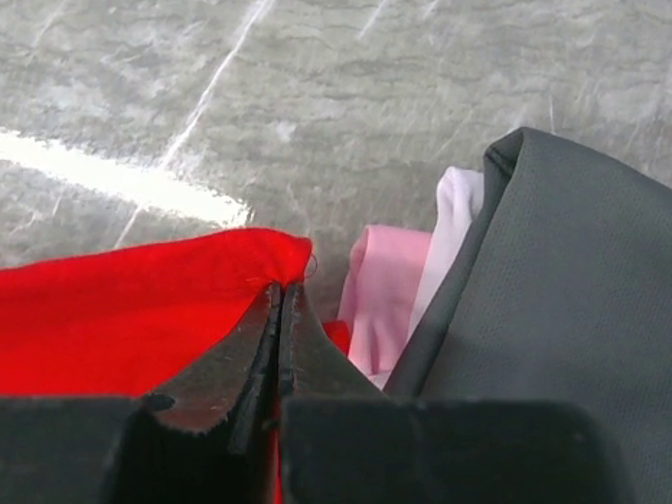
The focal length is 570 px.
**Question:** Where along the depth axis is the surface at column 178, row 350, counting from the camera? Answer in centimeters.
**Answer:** About 21.9cm

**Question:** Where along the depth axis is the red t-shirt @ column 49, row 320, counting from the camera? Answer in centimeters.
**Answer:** About 22.6cm

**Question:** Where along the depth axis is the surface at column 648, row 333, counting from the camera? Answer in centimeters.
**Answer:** About 17.5cm

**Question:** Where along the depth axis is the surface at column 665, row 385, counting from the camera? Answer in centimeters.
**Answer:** About 17.6cm

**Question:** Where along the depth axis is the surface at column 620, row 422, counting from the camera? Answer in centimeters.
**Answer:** About 17.5cm

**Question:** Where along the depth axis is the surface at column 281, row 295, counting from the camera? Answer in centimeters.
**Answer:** About 13.5cm

